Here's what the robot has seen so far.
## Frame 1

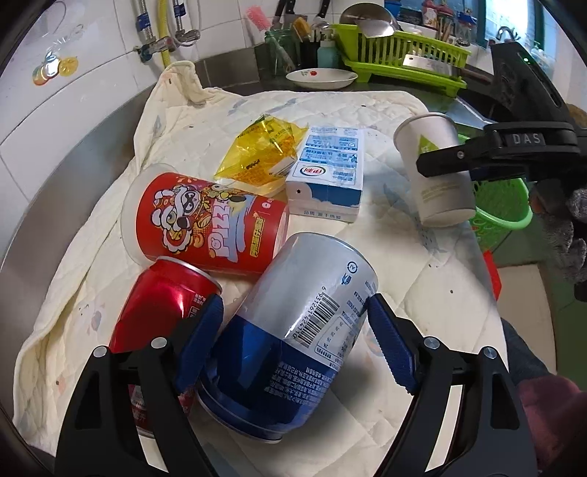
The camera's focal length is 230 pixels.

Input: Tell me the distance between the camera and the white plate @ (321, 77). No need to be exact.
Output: 51 cm.
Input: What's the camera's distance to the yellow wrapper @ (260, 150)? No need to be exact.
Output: 17 cm.
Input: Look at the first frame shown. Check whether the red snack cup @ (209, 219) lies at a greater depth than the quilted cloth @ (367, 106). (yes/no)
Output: No.
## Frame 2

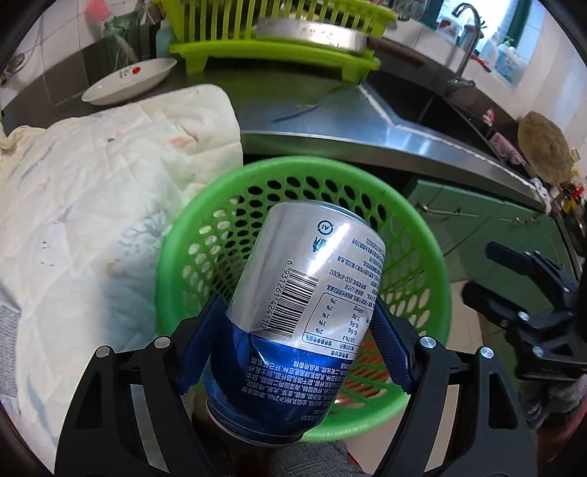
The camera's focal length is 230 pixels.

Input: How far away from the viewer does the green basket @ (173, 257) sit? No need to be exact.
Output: 16 cm.
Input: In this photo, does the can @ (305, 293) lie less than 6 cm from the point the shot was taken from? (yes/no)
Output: No.
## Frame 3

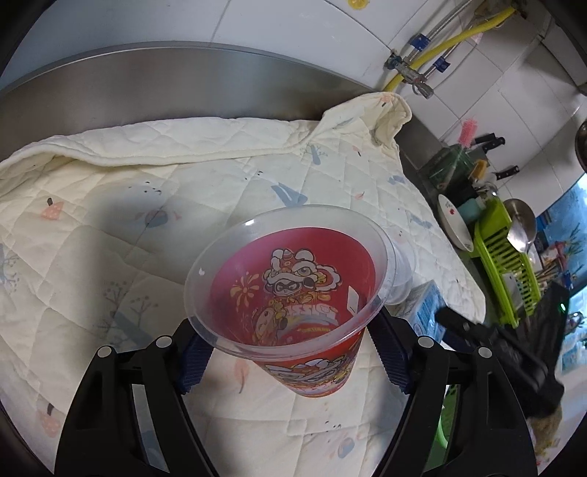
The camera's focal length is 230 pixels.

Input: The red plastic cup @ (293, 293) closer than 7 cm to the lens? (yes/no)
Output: No.
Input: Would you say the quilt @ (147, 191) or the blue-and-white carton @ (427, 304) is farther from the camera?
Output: The blue-and-white carton.
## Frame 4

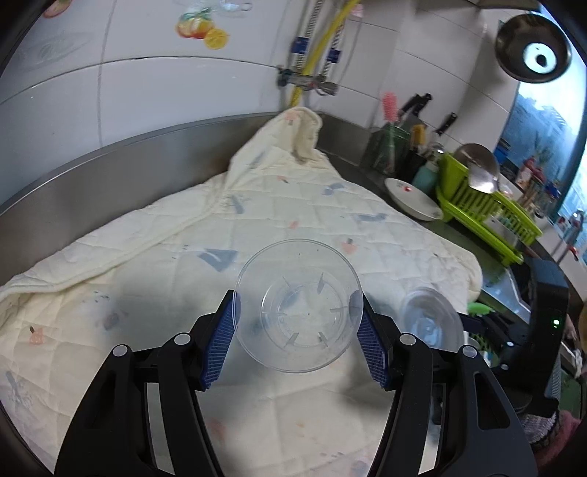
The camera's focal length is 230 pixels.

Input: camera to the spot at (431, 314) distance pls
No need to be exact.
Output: 17 cm.
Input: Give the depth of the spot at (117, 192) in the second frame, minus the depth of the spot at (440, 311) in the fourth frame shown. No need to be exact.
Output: -4 cm.
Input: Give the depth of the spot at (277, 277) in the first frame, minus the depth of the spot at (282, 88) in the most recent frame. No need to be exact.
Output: -32 cm.
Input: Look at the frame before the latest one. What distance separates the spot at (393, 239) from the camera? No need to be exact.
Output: 32 cm.
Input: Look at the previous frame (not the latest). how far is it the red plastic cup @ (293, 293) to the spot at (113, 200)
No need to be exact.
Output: 17 cm.
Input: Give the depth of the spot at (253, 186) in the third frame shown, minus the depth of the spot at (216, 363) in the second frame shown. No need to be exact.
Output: 16 cm.
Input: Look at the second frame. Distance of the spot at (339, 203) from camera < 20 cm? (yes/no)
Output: No.
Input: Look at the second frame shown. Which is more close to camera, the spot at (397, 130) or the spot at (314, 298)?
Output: The spot at (314, 298).
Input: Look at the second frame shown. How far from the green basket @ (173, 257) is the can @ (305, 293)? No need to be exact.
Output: 13 cm.
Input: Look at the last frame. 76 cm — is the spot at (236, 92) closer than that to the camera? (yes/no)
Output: Yes.
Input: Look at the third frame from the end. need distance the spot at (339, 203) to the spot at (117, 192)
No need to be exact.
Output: 24 cm.
